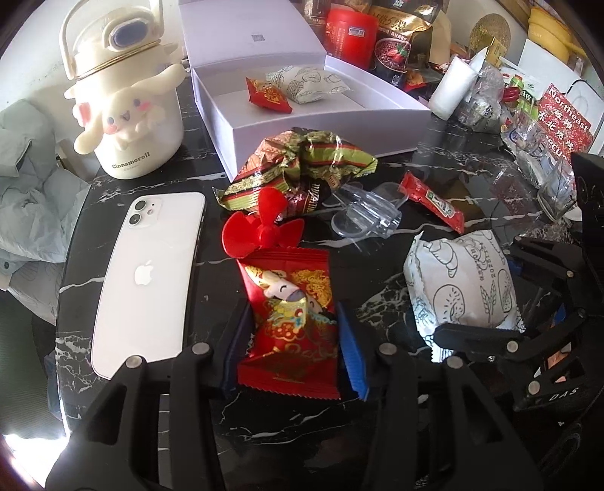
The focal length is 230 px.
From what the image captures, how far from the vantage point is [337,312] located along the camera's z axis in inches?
4.33

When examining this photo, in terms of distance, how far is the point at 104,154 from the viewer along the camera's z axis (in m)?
0.141

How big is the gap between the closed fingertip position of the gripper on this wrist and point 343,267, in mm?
43

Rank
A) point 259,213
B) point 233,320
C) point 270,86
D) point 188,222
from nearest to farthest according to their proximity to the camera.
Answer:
point 233,320, point 259,213, point 188,222, point 270,86

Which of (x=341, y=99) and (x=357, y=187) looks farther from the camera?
(x=341, y=99)

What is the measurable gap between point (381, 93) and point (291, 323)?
30.4 cm

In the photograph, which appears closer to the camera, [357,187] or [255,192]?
[255,192]

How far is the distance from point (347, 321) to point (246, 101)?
0.986 ft

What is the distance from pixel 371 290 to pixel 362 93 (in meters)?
0.284

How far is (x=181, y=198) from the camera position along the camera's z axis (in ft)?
0.538

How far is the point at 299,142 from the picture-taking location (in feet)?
0.409

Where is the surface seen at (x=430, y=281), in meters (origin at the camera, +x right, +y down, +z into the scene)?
(0.078, 0.023, 0.116)

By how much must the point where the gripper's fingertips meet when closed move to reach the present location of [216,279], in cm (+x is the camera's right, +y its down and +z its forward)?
(-5.0, -1.1, 1.0)

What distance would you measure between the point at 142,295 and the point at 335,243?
0.136m

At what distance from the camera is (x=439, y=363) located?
0.066 m

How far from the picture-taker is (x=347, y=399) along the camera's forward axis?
0.350ft

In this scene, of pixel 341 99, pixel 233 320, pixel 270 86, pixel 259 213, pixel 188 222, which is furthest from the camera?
pixel 341 99

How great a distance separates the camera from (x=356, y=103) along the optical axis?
29.4cm

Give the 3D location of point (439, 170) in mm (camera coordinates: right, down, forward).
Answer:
(174, -86, 230)

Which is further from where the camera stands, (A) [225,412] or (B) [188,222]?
(B) [188,222]

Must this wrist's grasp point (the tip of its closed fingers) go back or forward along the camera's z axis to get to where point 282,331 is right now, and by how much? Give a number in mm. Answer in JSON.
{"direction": "back", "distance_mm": 35}

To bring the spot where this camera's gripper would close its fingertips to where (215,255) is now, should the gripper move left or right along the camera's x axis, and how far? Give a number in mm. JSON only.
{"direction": "left", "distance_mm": 53}

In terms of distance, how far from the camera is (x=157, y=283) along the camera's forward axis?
0.127 m

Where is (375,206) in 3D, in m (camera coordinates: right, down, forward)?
(0.056, -0.025, 0.153)

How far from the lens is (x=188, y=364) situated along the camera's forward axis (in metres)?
0.064

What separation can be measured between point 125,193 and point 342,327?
21.7cm

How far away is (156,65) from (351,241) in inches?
8.12
